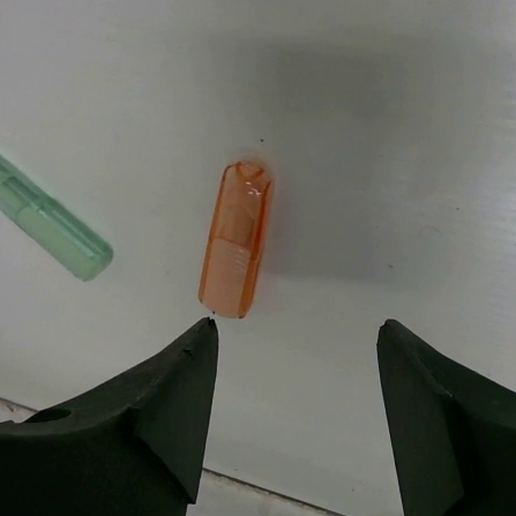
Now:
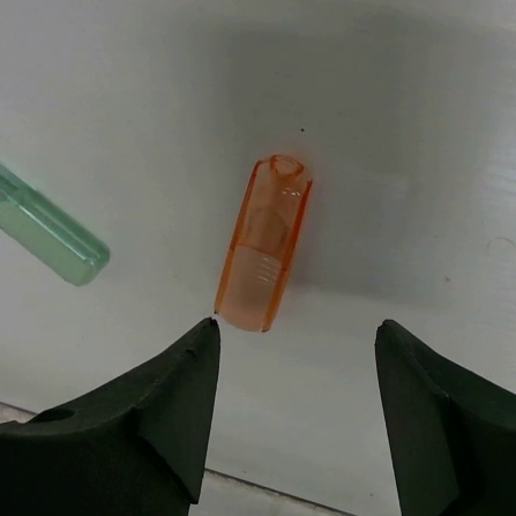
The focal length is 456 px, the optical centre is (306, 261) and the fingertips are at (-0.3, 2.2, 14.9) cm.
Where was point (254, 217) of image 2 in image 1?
[226, 213]
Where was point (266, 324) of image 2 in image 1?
[241, 311]
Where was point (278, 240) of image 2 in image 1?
[247, 233]
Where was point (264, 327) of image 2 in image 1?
[240, 313]
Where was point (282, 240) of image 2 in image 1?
[250, 233]
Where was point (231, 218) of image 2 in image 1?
[209, 216]
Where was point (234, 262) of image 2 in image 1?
[212, 254]
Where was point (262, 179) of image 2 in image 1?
[231, 181]
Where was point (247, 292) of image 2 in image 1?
[224, 280]
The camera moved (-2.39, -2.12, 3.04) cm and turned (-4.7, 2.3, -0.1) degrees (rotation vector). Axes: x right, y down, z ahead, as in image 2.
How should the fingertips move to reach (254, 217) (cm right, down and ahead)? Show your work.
Match in image 1: (226, 213)
Lens distortion: small
Without the rotation = (226, 213) rotated by (4.7, -2.3, 0.1) degrees = (206, 174)
Shift in x = 206 − 254 = -48 px
Pixels from centre = 206 − 306 = -100 px
Depth = (focal length × move right − pixels from centre × move ahead) ÷ shift = (456 × (-2.39) − (-100) × 3.04) ÷ (-48) = (-1089.84 − (-304)) ÷ (-48) = -785.84 ÷ (-48) = 16.4 cm
Right of the camera = (x − centre x) × depth ÷ focal length = (254 − 306) × 16.4 ÷ 456 = -1.9 cm
Down from the camera = (y − centre y) × depth ÷ focal length = (217 − 261) × 16.4 ÷ 456 = -1.6 cm
From the fingertips = (right, down, depth) − fingertips = (-1.9, -1.6, 16.4) − (-0.3, 2.2, 14.9) = (-1.6, -3.8, 1.5) cm
Between the fingers? no
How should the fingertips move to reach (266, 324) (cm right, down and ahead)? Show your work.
Match in image 1: (241, 311)
Lens distortion: small
Without the rotation = (241, 311) rotated by (4.7, -2.3, 0.1) degrees = (223, 273)
Shift in y = 273 − 324 = -51 px
Pixels from centre = 273 − 261 = 12 px
Depth = (focal length × move down − pixels from centre × move ahead) ÷ shift = (456 × (-2.12) − 12 × 3.04) ÷ (-51) = (-966.72 − 36.48) ÷ (-51) = -1003.2 ÷ (-51) = 19.7 cm
Right of the camera = (x − centre x) × depth ÷ focal length = (266 − 306) × 19.7 ÷ 456 = -1.7 cm
Down from the camera = (y − centre y) × depth ÷ focal length = (324 − 261) × 19.7 ÷ 456 = 2.7 cm
From the fingertips = (right, down, depth) − fingertips = (-1.7, 2.7, 19.7) − (-0.3, 2.2, 14.9) = (-1.4, 0.5, 4.8) cm
Between the fingers? no
